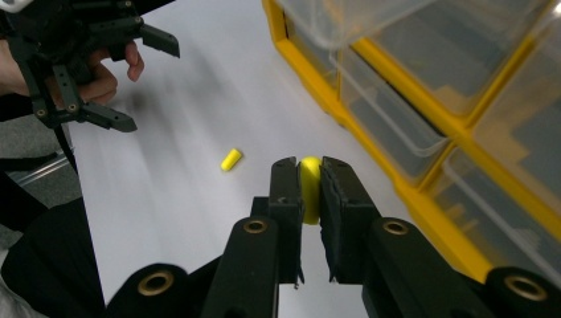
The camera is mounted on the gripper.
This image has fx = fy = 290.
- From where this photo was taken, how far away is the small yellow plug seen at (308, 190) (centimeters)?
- Close to 9.4 centimeters.
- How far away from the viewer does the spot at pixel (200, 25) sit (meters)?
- Somewhere near 0.438 meters.
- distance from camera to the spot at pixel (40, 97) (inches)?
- I'd estimate 9.4 inches.
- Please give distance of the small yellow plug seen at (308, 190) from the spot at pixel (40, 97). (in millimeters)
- About 263 millimeters apart.
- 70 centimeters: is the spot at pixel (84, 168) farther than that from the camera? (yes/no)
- no
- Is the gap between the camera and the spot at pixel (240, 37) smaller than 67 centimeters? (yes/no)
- yes
